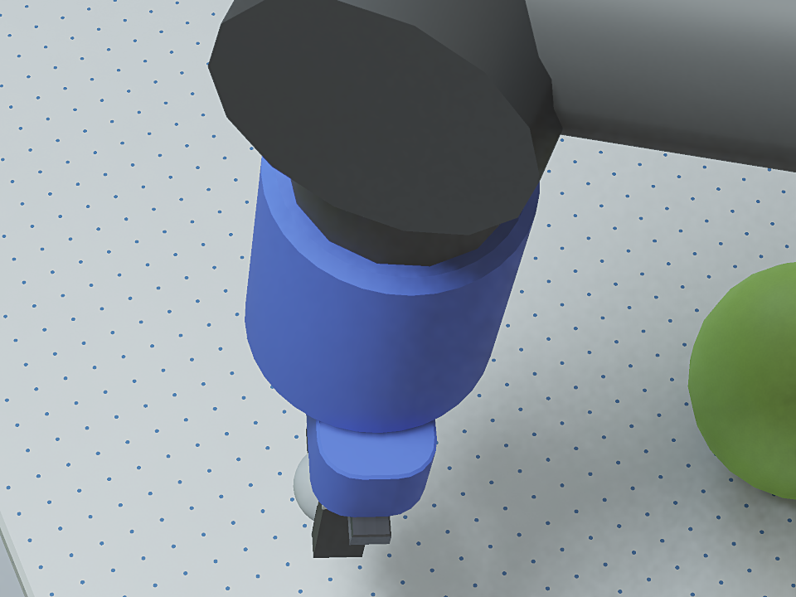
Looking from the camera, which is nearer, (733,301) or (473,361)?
(473,361)

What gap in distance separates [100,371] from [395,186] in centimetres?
37.1

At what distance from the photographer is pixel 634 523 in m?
0.788

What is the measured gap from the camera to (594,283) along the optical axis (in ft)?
2.753

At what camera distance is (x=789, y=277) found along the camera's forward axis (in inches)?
29.91

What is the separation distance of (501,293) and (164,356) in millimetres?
301

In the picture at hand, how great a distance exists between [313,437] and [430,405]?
0.035 metres

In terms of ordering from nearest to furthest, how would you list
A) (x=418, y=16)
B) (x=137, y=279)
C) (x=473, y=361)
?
(x=418, y=16) < (x=473, y=361) < (x=137, y=279)

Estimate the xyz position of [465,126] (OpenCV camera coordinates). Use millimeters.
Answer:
(13, -33, 438)

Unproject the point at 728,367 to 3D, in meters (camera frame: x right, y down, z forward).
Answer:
(0.109, 0.023, 0.750)

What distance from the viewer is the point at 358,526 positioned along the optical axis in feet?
1.952

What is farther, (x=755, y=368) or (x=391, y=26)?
(x=755, y=368)

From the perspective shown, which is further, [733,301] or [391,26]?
[733,301]

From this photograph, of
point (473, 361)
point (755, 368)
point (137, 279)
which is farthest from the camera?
point (137, 279)

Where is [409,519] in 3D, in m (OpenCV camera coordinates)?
(0.004, 0.076, 0.788)

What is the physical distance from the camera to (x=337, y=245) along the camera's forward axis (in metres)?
0.516

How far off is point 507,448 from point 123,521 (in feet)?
0.446

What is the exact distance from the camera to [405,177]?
460 millimetres

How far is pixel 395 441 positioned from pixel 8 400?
10.53 inches

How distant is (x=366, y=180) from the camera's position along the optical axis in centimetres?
46.6

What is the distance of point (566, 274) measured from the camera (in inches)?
33.11

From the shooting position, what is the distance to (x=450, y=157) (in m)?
0.448

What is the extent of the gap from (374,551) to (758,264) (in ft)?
0.605
